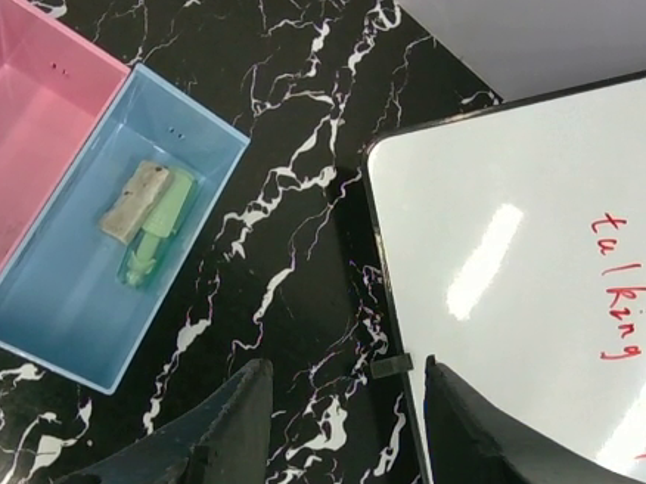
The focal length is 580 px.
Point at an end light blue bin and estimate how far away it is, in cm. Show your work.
Location: (61, 309)
Opposite edges: (39, 362), (195, 102)
Span in the image = sqrt((195 - 39)^2 + (362 - 102)^2) = 303 px
Physical span ≈ 18.0 cm
Depth = focal length * physical span / span in the image = 580 * 18.0 / 303 = 34.5 cm
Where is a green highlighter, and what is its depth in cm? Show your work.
Location: (162, 222)
Opposite edges: (128, 283), (188, 175)
Span in the image = sqrt((188 - 128)^2 + (283 - 175)^2) = 124 px
Physical span ≈ 8.2 cm
Depth = focal length * physical span / span in the image = 580 * 8.2 / 124 = 38.4 cm
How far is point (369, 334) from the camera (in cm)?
45.4
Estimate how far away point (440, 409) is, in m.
0.122
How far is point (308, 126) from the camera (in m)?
0.453
